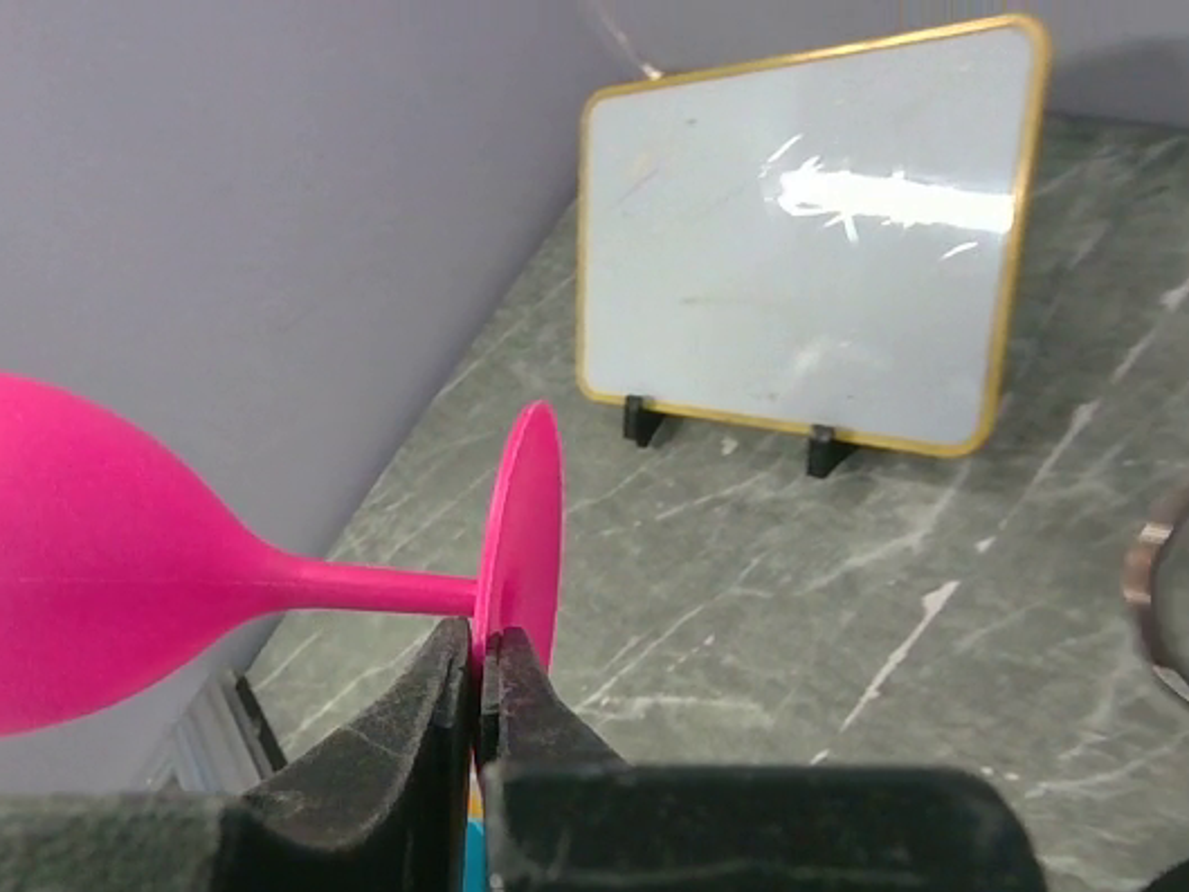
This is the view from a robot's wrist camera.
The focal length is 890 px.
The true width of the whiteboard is 20.8 cm.
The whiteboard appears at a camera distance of 50.6 cm.
